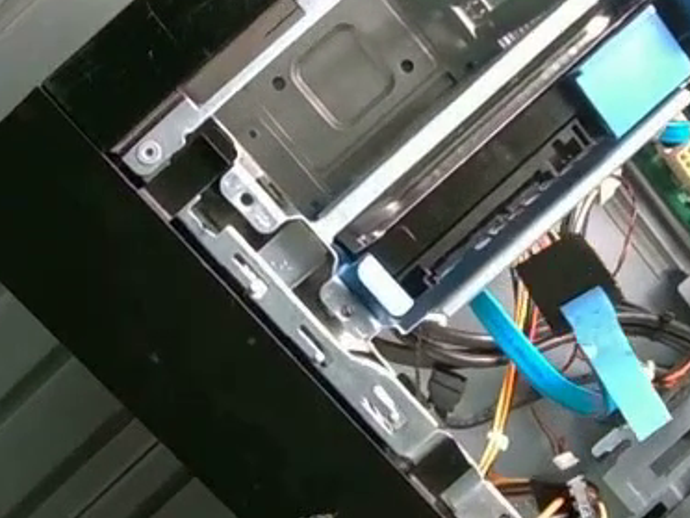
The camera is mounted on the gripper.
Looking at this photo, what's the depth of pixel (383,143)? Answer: The scene depth at pixel (383,143) is 331 mm.
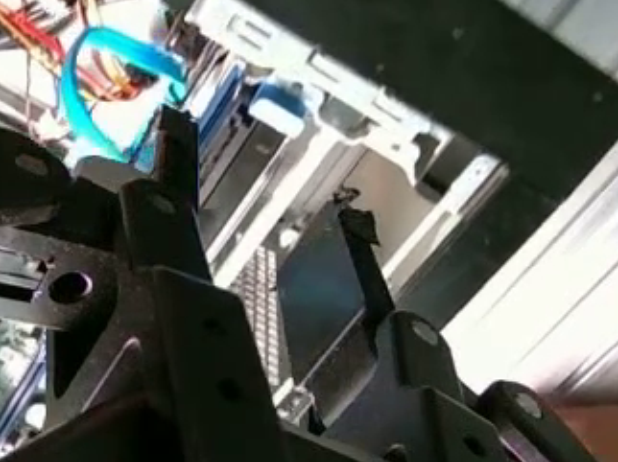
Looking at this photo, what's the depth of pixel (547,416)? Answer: The scene depth at pixel (547,416) is 121 mm.
